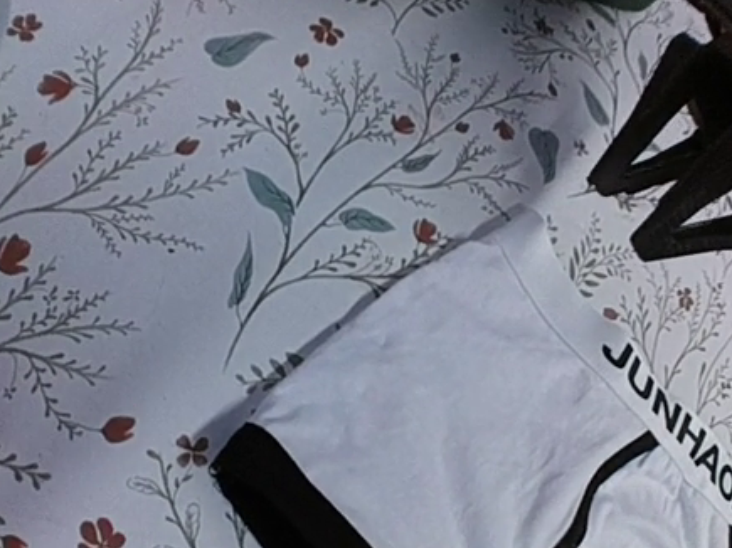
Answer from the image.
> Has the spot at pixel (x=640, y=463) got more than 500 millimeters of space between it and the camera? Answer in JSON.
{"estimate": false}
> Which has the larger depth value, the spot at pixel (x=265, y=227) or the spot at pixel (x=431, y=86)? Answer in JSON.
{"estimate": "spot at pixel (x=431, y=86)"}
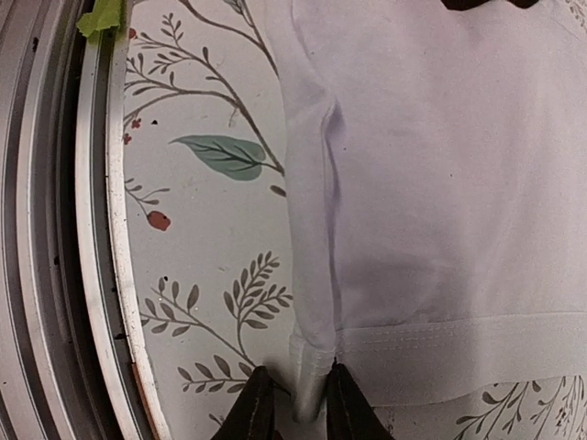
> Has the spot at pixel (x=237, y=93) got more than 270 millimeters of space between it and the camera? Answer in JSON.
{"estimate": false}
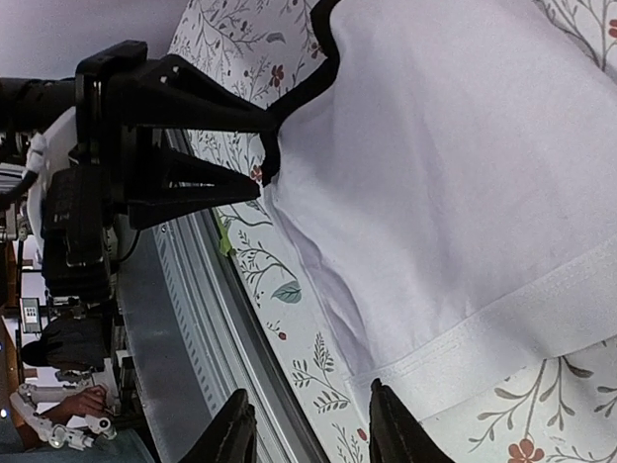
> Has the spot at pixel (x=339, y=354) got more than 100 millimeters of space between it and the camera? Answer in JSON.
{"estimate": true}
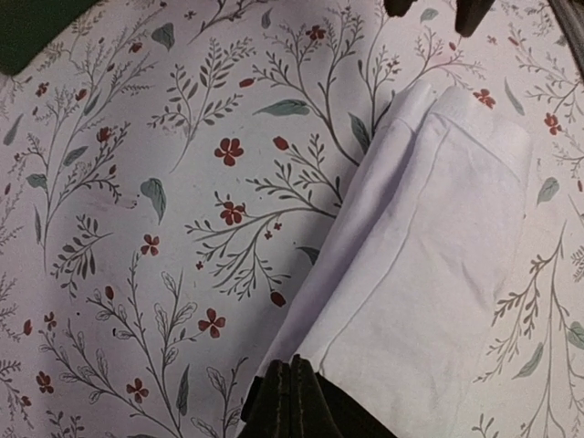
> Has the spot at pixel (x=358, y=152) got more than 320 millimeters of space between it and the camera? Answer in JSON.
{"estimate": false}
